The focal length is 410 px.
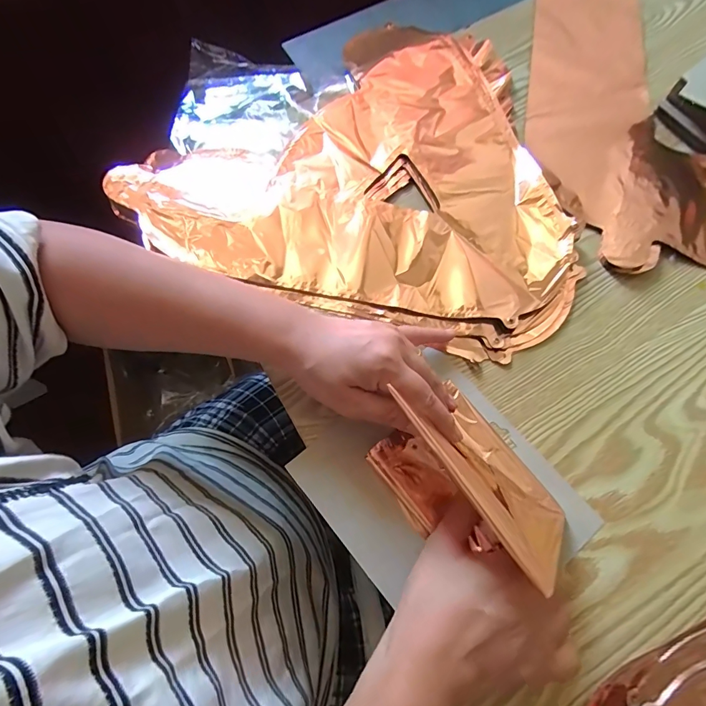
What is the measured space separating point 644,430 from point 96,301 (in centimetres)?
43.3

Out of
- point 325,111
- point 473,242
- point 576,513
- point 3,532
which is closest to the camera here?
point 3,532

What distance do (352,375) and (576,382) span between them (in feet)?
0.687

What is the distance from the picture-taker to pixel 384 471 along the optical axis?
32.5 centimetres

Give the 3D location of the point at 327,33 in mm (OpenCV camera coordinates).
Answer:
(-32, -398, 510)

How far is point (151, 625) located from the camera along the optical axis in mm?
213

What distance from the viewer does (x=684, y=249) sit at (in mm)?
392

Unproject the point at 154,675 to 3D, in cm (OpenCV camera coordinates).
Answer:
(-9.8, 16.0, 20.3)

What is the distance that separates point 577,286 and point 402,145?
22.3 cm

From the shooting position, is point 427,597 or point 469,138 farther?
point 469,138

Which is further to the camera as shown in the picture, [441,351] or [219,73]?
[219,73]

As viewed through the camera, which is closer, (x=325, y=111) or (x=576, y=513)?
(x=576, y=513)

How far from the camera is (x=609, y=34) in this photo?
496 mm

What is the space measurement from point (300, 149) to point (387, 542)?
1.243ft

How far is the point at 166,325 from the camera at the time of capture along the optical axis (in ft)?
0.967

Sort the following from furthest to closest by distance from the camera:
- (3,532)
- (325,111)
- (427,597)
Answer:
(325,111) → (427,597) → (3,532)

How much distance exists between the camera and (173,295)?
282 mm

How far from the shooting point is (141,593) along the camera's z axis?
223 millimetres

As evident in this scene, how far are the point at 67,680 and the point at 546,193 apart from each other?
18.66 inches

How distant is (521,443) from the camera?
0.337 meters

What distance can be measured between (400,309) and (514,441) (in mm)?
148

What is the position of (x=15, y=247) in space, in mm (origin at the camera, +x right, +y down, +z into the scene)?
(-202, -63, 245)

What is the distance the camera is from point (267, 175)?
42.7 centimetres
